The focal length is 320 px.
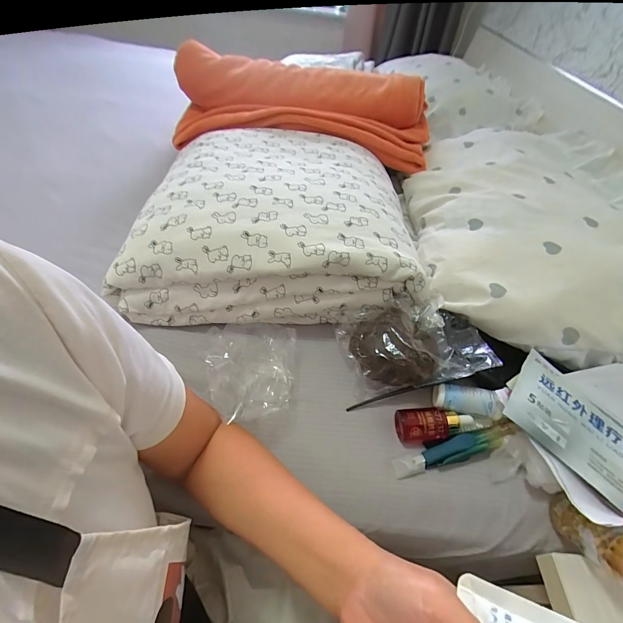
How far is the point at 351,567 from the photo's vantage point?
0.231 m

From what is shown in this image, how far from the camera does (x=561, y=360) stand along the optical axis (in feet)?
1.326

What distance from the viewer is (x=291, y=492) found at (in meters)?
0.281

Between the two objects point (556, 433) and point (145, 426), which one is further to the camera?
point (556, 433)

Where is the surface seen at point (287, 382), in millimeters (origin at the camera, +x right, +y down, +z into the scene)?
(-29, 86, 387)

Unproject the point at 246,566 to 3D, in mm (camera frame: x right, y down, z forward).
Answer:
(-85, 336, 420)

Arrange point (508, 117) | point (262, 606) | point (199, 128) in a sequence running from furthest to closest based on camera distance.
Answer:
point (508, 117), point (199, 128), point (262, 606)

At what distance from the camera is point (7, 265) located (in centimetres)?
17.2

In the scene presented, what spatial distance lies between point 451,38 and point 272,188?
1.905m

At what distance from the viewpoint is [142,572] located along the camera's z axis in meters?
0.215

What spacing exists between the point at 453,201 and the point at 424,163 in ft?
0.698

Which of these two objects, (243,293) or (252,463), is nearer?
(252,463)

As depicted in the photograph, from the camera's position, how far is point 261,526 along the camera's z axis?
10.67 inches

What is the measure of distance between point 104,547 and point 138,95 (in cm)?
100.5

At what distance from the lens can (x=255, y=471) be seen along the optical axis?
0.297 meters

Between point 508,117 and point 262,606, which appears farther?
point 508,117

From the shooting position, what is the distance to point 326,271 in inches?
15.73

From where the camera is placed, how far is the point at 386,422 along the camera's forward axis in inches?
15.46

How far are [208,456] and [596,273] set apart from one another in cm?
49.4

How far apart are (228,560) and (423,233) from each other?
560mm

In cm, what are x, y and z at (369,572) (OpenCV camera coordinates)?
(4.1, 18.2, 22.2)

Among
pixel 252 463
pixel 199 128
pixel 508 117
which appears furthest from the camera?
pixel 508 117

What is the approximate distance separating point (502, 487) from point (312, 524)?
0.752 ft
